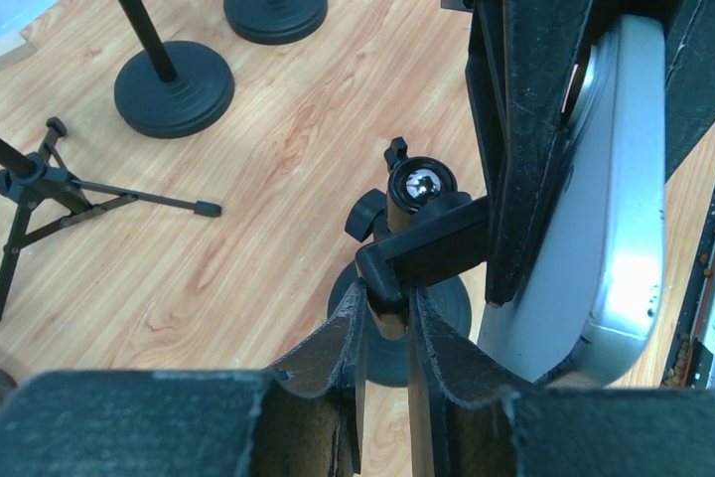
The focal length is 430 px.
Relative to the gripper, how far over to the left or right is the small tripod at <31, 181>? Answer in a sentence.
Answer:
The off-center distance of the small tripod at <31, 181> from the gripper centerline is 25.4 centimetres to the left.
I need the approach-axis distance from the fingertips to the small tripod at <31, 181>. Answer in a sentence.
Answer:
Ignoring sideways offset, the small tripod at <31, 181> is ahead of the fingertips along the tool axis by 14.0 centimetres.
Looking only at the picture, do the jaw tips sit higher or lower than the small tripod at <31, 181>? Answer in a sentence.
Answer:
In the picture, the jaw tips appear lower than the small tripod at <31, 181>.
